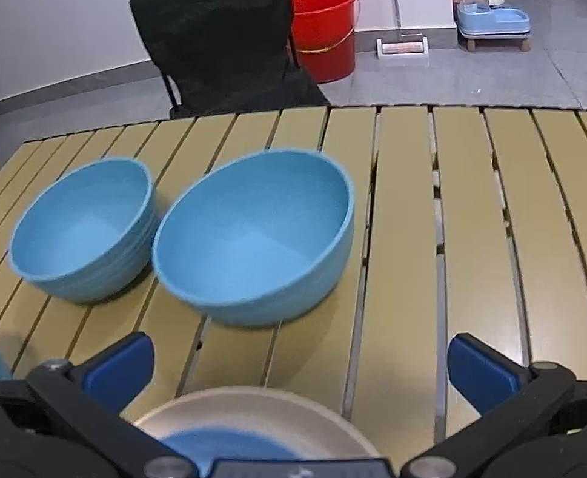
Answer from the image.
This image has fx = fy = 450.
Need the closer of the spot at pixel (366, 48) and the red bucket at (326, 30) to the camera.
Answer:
The red bucket at (326, 30).
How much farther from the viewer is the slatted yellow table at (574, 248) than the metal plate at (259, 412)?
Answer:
~50 millimetres.
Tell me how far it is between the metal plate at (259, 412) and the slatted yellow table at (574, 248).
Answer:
~270 millimetres.
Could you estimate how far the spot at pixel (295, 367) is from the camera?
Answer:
~298 millimetres.
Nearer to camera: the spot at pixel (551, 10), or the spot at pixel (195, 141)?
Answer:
The spot at pixel (195, 141).
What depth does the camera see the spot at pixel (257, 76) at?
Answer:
~1022 millimetres.
